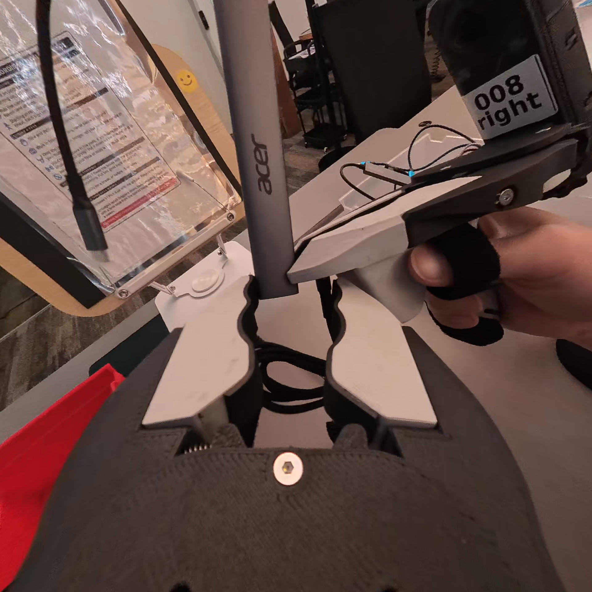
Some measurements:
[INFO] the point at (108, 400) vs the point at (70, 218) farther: the point at (70, 218)
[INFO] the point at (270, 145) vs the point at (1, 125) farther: the point at (1, 125)
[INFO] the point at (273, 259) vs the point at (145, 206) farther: the point at (145, 206)
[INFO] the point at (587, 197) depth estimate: 368 millimeters
